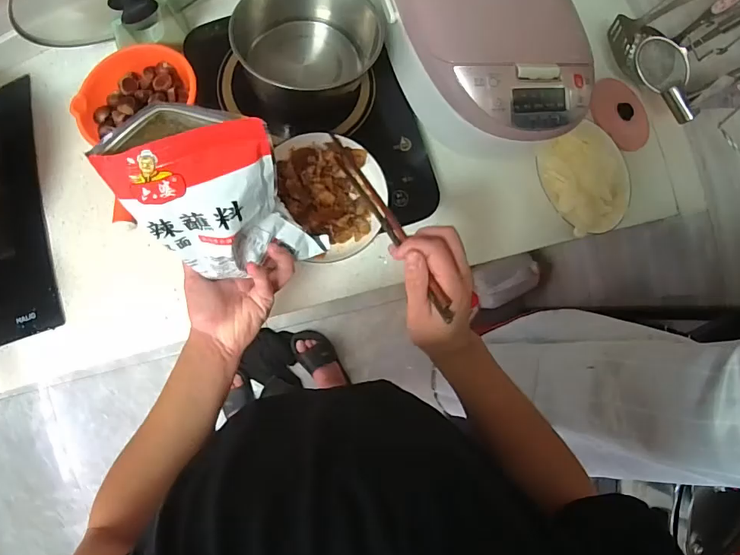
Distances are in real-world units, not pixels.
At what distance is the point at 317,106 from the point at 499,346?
1.613ft

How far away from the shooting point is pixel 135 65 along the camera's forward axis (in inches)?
23.53

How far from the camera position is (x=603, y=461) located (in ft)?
1.702

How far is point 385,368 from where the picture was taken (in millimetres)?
1468

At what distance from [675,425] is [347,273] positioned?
47.5 centimetres

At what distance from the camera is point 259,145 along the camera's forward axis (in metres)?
0.337

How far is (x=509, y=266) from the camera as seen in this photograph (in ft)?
4.265

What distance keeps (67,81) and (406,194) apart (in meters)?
0.588

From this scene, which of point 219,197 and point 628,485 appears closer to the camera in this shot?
point 219,197

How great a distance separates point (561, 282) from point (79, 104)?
1288mm

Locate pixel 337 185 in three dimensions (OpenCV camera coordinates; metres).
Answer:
(-0.042, -0.123, 0.621)

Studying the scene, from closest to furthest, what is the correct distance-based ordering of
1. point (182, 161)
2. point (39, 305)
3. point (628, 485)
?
1. point (182, 161)
2. point (628, 485)
3. point (39, 305)

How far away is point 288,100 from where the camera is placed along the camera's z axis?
643 millimetres

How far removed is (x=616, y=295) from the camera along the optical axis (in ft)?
3.487

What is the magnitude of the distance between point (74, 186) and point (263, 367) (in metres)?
0.885

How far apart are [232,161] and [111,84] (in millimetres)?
424

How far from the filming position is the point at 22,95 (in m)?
0.599

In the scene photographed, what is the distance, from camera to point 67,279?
0.602 metres

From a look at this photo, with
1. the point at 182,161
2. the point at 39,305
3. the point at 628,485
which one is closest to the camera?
the point at 182,161

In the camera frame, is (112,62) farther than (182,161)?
Yes

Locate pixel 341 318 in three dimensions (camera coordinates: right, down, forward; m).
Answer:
(-0.087, 0.125, 1.438)

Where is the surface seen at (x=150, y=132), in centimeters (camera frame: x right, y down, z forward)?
(-18.8, -13.3, 36.6)

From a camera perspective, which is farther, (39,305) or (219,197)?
(39,305)
